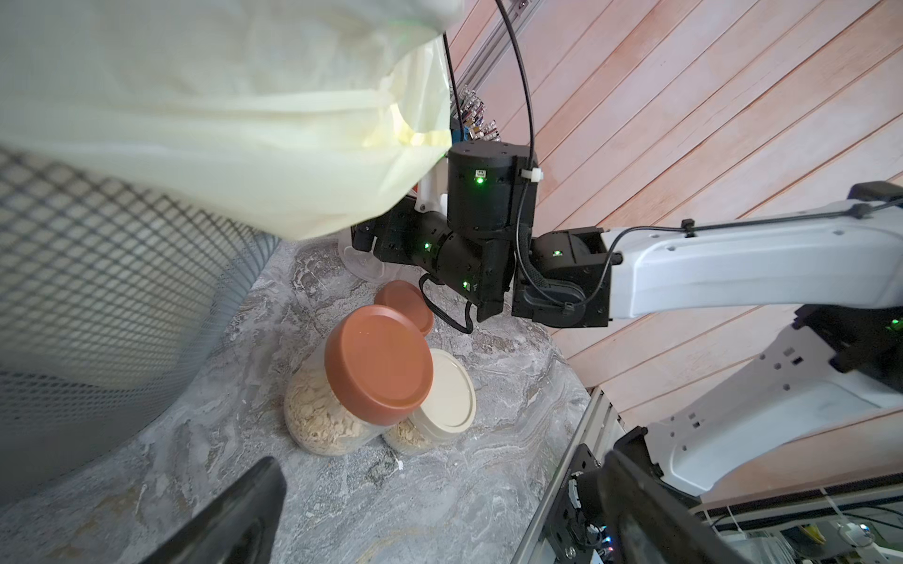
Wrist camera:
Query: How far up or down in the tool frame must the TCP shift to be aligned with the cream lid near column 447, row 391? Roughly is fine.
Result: down by 13 centimeters
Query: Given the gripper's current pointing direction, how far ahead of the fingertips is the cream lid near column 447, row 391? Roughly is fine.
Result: 16 centimeters
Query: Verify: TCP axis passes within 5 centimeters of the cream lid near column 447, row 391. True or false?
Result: false
